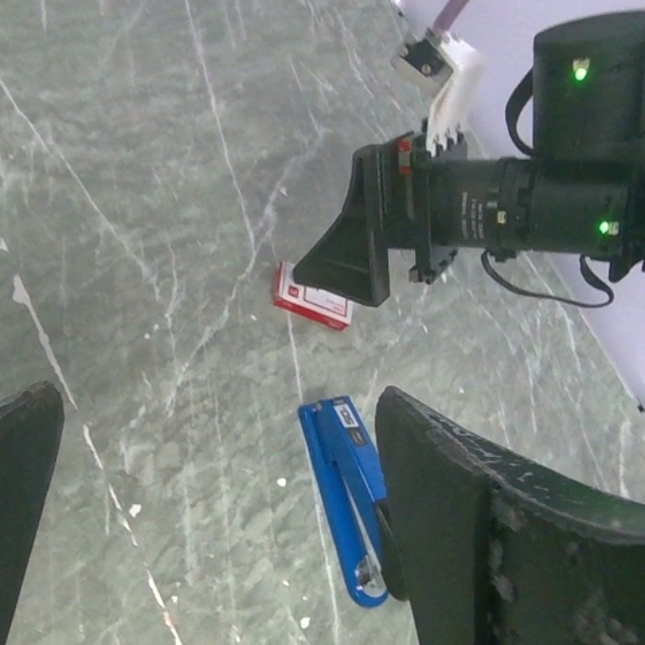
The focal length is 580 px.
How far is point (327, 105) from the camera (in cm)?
62.3
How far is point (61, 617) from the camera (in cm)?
33.2
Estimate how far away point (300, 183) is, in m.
0.56
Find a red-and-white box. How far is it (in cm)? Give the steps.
Position in the image: (317, 309)
Edge pixels: (275, 278), (347, 325)
Size in the image = √((347 − 275)² + (325 − 278)²) = 86 px
Physical size ≈ 7.5 cm
Distance = focal length × physical size ÷ size in the image = 580 × 7.5 ÷ 86 = 50.6 cm
